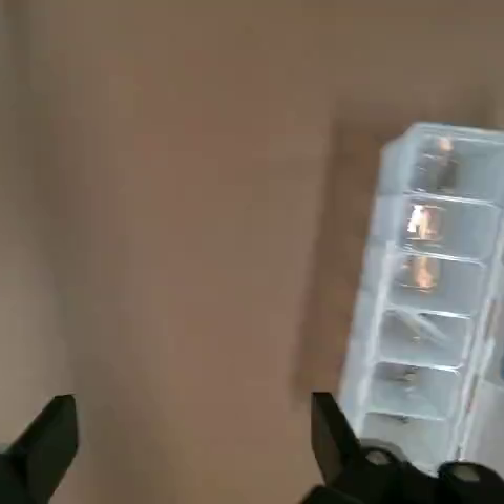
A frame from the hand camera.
<question>What is the current distance between the fingertips and the opened box seen at (438, 285)?</question>
<answer>38.8 centimetres</answer>
